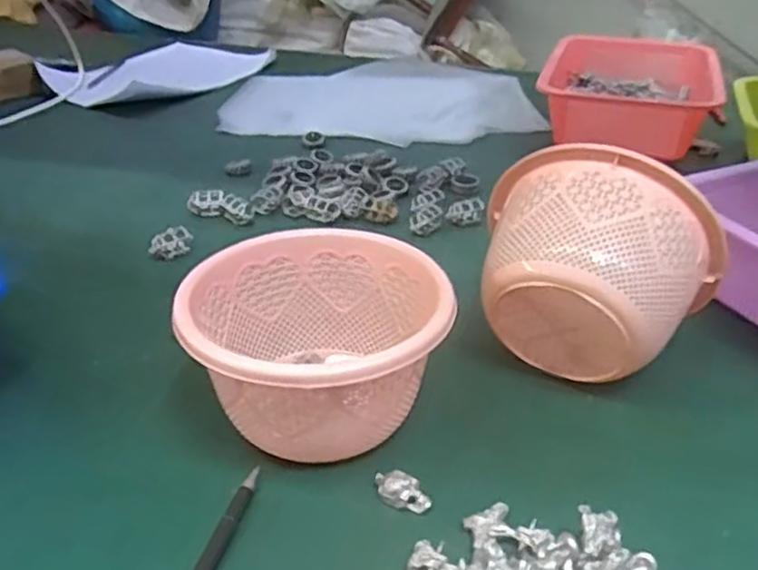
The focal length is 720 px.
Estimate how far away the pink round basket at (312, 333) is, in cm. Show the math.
Opposite edges: (170, 316), (456, 316)
Actual size ≈ 16.7 cm
Size in the image = 456 − 170 = 286 px
Distance = focal length × actual size / size in the image = 720 × 16.7 / 286 = 42.0 cm
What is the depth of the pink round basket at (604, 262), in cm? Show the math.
Opposite edges: (482, 265), (726, 265)
Actual size ≈ 15.0 cm
Size in the image = 726 − 482 = 244 px
Distance = focal length × actual size / size in the image = 720 × 15.0 / 244 = 44.3 cm
